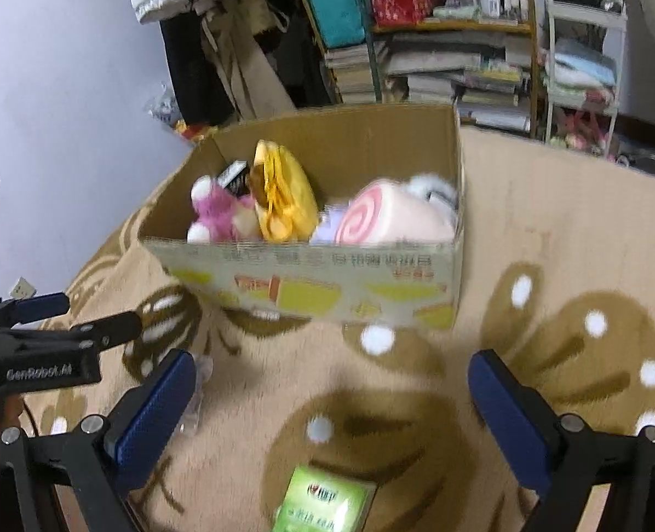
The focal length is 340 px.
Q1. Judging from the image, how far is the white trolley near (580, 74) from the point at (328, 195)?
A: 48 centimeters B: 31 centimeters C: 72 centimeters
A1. C

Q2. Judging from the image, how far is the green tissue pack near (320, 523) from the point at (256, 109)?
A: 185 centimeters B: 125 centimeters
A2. B

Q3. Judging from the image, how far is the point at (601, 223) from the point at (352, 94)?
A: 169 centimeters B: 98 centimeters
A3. B

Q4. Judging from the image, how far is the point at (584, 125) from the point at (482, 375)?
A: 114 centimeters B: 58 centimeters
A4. A

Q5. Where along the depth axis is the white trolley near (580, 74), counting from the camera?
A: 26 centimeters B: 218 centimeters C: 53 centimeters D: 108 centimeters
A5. C

